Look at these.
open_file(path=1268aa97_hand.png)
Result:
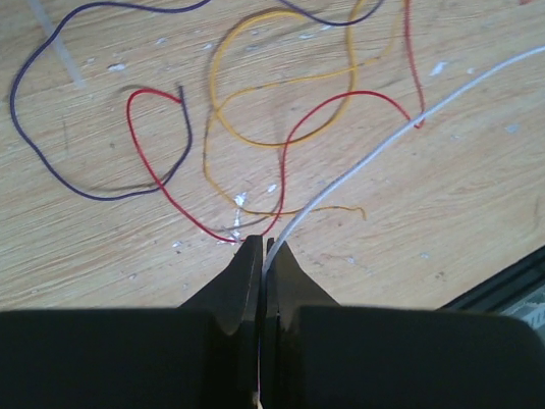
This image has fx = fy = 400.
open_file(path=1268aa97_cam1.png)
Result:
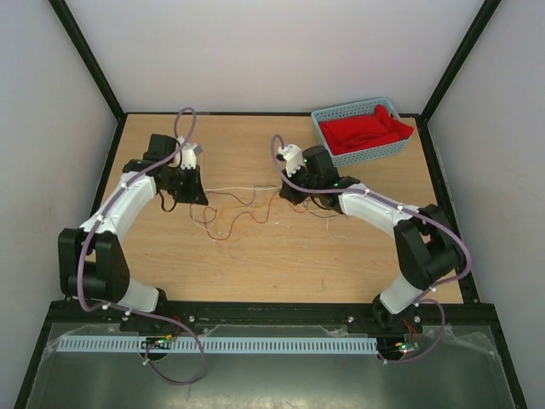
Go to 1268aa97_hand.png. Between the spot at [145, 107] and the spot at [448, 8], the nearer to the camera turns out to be the spot at [145, 107].
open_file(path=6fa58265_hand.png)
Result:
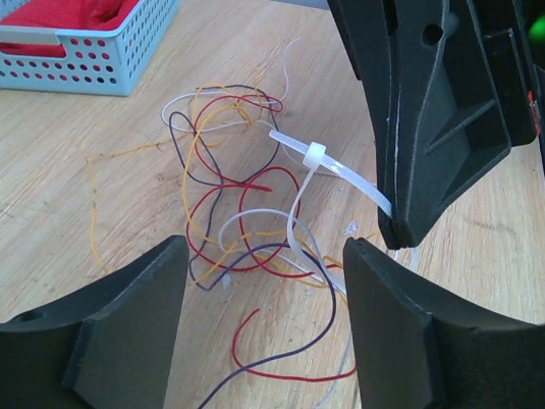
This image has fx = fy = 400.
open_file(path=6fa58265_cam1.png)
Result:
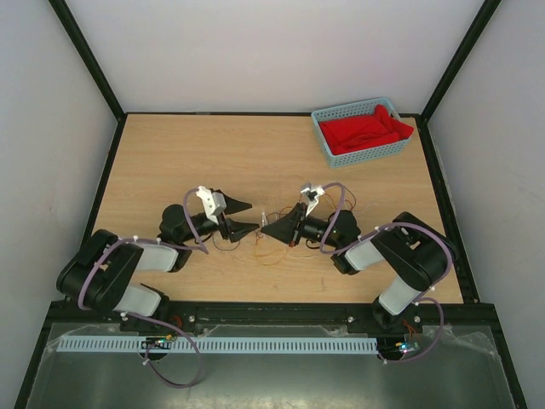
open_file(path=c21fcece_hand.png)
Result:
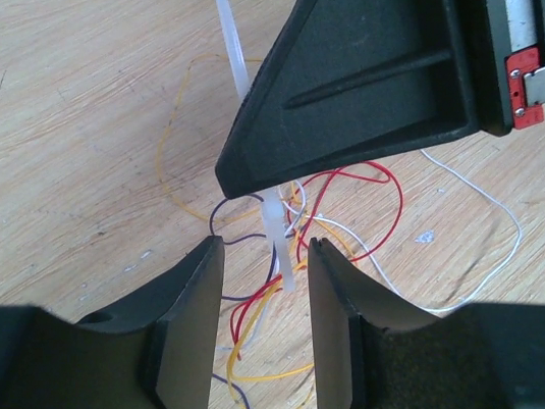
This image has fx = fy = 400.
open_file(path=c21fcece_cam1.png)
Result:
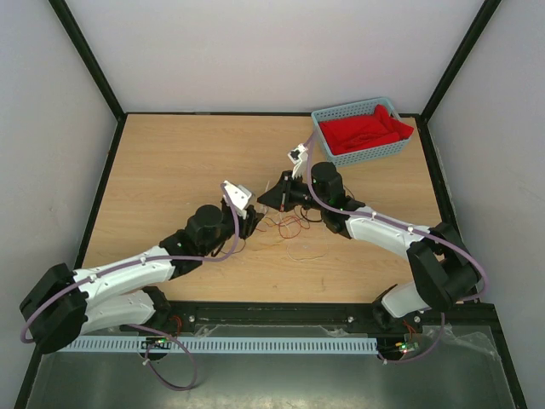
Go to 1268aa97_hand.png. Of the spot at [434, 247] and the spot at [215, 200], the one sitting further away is the spot at [434, 247].
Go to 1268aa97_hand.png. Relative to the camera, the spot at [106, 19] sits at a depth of 20.2 centimetres.
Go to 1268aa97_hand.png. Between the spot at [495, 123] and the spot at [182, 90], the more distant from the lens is the spot at [495, 123].
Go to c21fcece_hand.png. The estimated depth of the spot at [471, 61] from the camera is 10.8 centimetres.
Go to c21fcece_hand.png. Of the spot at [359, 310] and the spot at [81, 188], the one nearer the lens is the spot at [359, 310].
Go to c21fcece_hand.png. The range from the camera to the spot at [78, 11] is 42.3 centimetres.
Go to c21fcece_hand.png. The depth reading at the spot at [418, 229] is 32.5 centimetres.
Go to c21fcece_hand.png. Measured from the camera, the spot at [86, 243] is 31.0 centimetres away.
